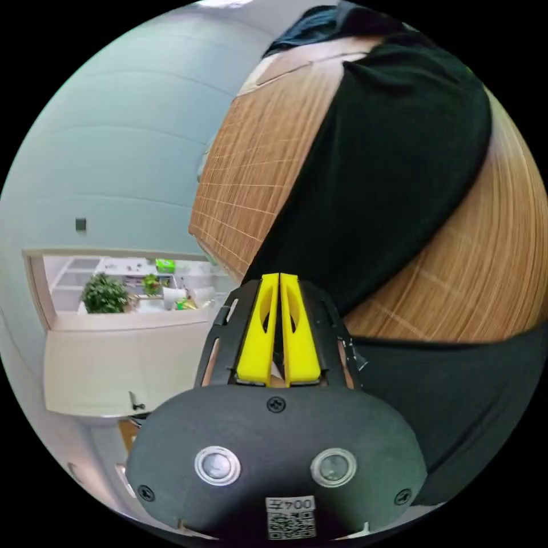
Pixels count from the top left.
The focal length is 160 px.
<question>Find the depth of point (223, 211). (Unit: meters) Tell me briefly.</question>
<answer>In this image, the depth of point (223, 211) is roughly 0.539 m.</answer>
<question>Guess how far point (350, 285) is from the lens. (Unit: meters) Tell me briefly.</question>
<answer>From the lens, point (350, 285) is about 0.249 m away.</answer>
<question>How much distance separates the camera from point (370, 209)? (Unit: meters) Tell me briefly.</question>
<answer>Looking through the camera, point (370, 209) is about 0.215 m away.</answer>
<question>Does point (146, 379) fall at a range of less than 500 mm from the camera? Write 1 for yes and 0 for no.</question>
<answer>0</answer>
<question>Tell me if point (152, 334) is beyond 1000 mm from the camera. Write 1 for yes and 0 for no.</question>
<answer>1</answer>
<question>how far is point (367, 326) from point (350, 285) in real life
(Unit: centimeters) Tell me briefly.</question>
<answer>The direct distance between point (350, 285) and point (367, 326) works out to 7.3 cm.</answer>
